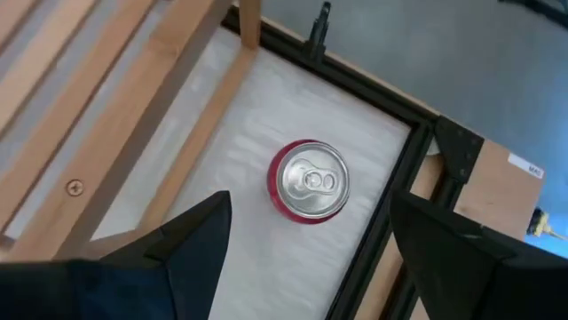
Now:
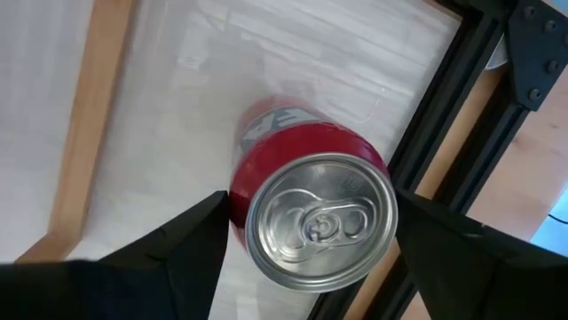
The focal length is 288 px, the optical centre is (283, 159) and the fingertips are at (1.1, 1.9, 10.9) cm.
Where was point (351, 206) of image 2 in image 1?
[327, 172]
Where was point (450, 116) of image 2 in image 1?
[409, 180]
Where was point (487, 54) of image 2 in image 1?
[426, 146]
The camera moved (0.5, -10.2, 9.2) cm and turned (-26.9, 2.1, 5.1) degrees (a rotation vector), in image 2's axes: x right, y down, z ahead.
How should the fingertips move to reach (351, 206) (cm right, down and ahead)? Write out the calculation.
Same point in image 1: (327, 172)
Lens distortion: small
Corrected for the turn = (327, 172) rotated by (26.9, -2.1, -5.1) degrees = (314, 25)
Shift in y = 25 − 206 = -181 px
Pixels from centre = 25 − 159 = -134 px
Depth = (focal length × move down − pixels from centre × move ahead) / shift = (288 × (-10.2) − (-134) × 9.2) / (-181) = (-2937.6 − (-1232.8)) / (-181) = -1704.8 / (-181) = 9.4 cm
Right of the camera = (x − centre x) × depth / focal length = (351 − 283) × 9.4 / 288 = 2.2 cm
Down from the camera = (y − centre y) × depth / focal length = (206 − 159) × 9.4 / 288 = 1.5 cm
From the fingertips = (right, down, depth) − fingertips = (2.2, 1.5, 9.4) − (1.1, 1.9, 10.9) = (1.1, -0.4, -1.5) cm
Between the fingers? yes
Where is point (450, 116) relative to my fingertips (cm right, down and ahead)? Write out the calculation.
Same point in image 1: (409, 180)
Lens distortion: small
Corrected for the turn = (409, 180) rotated by (26.9, -2.1, -5.1) degrees = (402, 27)
Shift in y = 27 − 116 = -89 px
Pixels from centre = 27 − 159 = -132 px
Depth = (focal length × move down − pixels from centre × move ahead) / shift = (288 × (-10.2) − (-132) × 9.2) / (-89) = (-2937.6 − (-1214.4)) / (-89) = -1723.2 / (-89) = 19.4 cm
Right of the camera ≈ 11.4 cm
Down from the camera ≈ -3.0 cm
From the fingertips = (right, down, depth) − fingertips = (11.4, -3.0, 19.4) − (1.1, 1.9, 10.9) = (10.3, -4.9, 8.5) cm
Between the fingers? no
